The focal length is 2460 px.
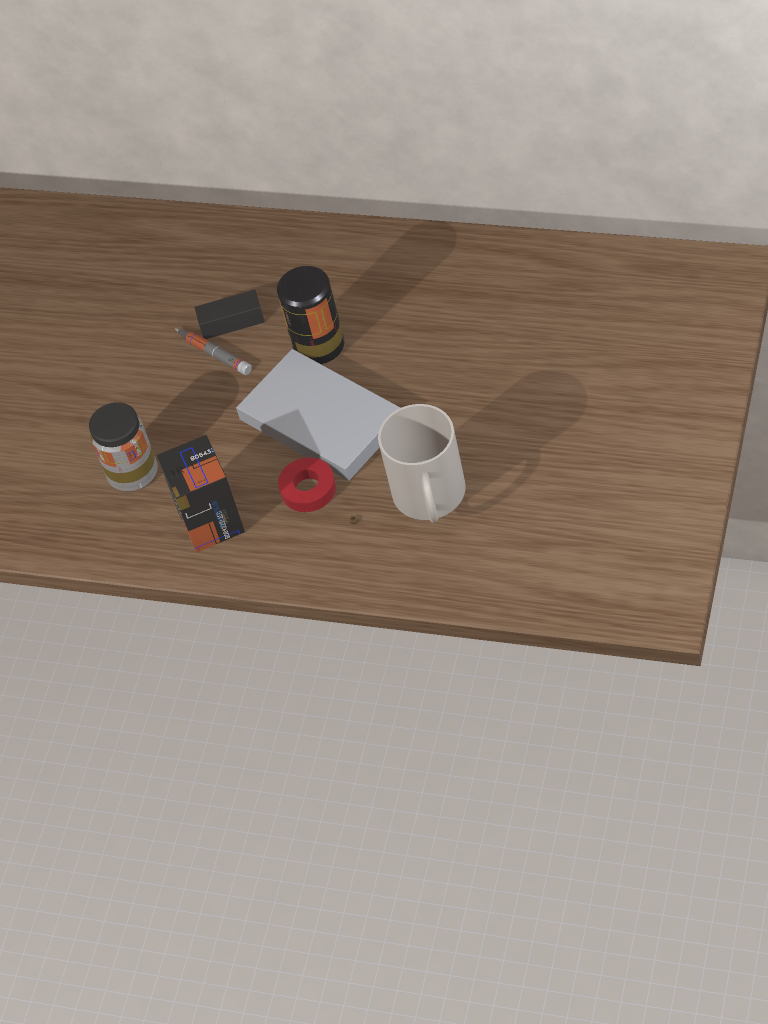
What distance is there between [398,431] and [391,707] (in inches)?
35.99

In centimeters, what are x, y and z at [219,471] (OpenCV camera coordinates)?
(-19.3, -4.8, 288.8)

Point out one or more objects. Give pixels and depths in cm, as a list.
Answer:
- marker [216, 351]: 312.8 cm

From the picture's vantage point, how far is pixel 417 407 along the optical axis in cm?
290.7

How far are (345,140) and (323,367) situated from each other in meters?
0.345

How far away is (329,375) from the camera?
120.57 inches

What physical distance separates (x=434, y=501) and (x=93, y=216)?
2.355 ft

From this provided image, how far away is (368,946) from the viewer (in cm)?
352.9

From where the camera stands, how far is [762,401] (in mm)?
3478

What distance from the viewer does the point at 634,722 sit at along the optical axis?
3677 mm

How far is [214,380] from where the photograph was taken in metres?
3.120

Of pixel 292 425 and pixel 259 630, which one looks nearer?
pixel 292 425

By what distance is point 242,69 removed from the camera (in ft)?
10.372

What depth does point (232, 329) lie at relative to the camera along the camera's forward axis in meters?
3.158

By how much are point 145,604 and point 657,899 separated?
972 mm

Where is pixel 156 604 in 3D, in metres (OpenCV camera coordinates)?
(-0.364, 0.148, 3.933)

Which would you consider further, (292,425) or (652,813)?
(652,813)

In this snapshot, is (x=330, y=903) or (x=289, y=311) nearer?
(x=289, y=311)
